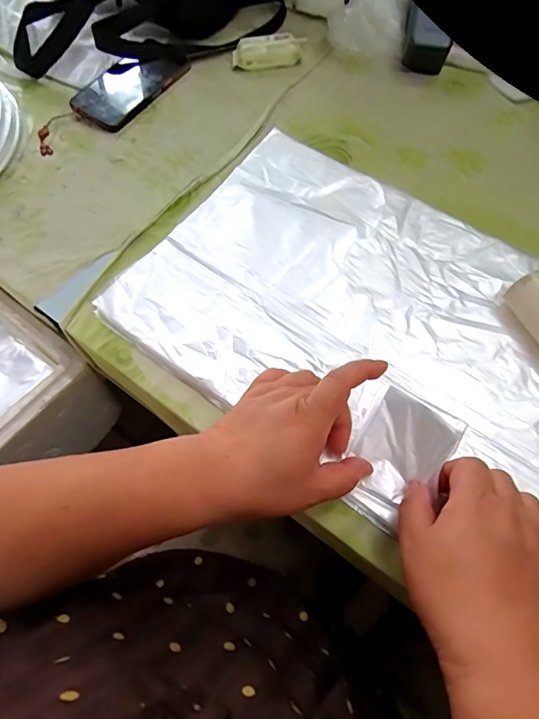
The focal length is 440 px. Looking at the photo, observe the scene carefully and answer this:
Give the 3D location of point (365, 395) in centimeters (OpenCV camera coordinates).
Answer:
(8.1, 3.1, 37.2)

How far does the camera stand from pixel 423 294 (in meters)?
0.421

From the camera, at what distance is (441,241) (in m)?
0.448

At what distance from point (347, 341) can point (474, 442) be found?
0.136 metres

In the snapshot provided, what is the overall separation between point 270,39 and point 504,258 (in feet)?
1.418

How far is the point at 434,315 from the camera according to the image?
1.353ft

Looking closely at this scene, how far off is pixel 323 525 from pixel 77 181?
47.4 centimetres

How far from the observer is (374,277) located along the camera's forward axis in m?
0.432

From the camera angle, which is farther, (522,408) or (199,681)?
(522,408)

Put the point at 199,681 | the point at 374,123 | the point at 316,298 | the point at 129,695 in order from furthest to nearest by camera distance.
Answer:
1. the point at 374,123
2. the point at 316,298
3. the point at 199,681
4. the point at 129,695

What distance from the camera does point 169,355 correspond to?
39.9 cm

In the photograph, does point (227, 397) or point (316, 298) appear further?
point (316, 298)

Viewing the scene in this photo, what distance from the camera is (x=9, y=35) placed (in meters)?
0.639

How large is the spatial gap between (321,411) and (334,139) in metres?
0.380

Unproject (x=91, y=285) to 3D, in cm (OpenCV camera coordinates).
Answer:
(-18.5, -7.7, 45.2)

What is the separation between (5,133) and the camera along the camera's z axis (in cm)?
53.9

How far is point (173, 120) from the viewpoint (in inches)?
22.22

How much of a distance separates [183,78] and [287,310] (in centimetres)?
40.4

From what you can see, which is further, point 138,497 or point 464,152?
point 464,152

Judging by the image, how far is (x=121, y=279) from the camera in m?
0.443

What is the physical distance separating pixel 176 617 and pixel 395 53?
68.6 cm

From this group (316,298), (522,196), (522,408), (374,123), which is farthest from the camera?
(374,123)

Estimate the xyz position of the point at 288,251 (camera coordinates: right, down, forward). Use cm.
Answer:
(2.0, -11.2, 45.4)
